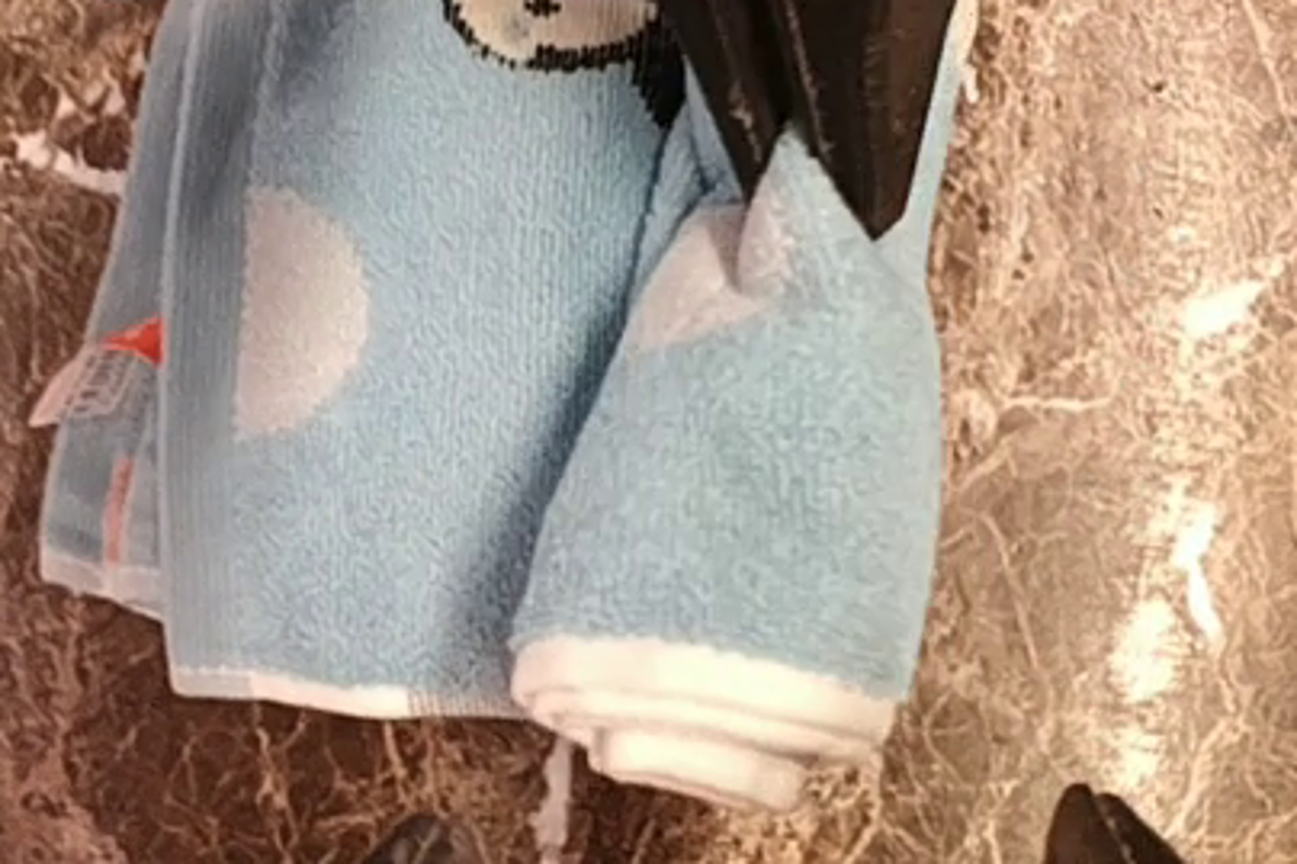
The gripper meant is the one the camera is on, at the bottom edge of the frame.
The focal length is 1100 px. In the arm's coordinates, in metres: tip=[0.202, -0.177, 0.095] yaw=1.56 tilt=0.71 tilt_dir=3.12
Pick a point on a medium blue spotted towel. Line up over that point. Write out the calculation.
Medium blue spotted towel: at (515, 419)
Where the gripper would land: (763, 805)
Offset right in the picture ≈ -0.039 m
Offset up in the picture ≈ 0.054 m
Picture right, in the arm's axes = (cos(yaw), sin(yaw)) = (cos(1.56), sin(1.56)) = (0.011, 1.000)
Picture up, in the arm's axes = (-sin(yaw), cos(yaw)) = (-1.000, 0.011)
Move = offset right · picture right + offset up · picture up = -0.039 · (0.011, 1.000) + 0.054 · (-1.000, 0.011) = (-0.054, -0.038) m
Goal = tip + move = (0.202, -0.177) + (-0.054, -0.038) = (0.148, -0.215) m
Distance to move = √((-0.054)² + (-0.038)²) = 0.066 m
Lined up already (within 0.02 m)? 0.066 ≥ 0.02, so no
